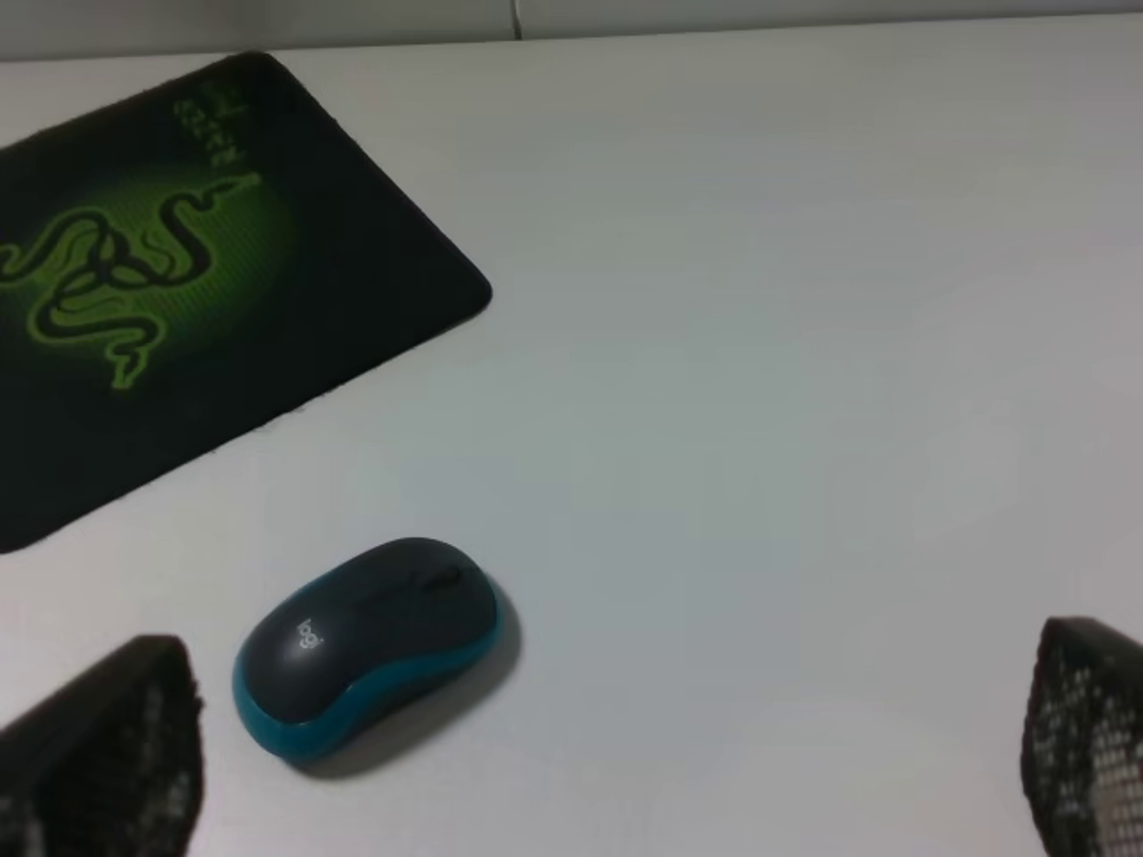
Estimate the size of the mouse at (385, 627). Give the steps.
Actual size: about 9.7 cm
Opposite edges: (240, 716), (482, 569)
Apparent size = sqrt((482 - 240)^2 + (716 - 569)^2) = 283 px
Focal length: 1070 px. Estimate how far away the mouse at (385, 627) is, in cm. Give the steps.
Distance from the camera = focal length * actual size / apparent size = 1070 * 9.7 / 283 = 36.7 cm
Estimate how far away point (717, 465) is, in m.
0.449
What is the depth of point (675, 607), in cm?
41.0
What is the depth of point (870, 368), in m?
0.475
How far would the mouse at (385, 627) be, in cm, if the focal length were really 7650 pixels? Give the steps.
Distance from the camera = focal length * actual size / apparent size = 7650 * 9.7 / 283 = 262.2 cm
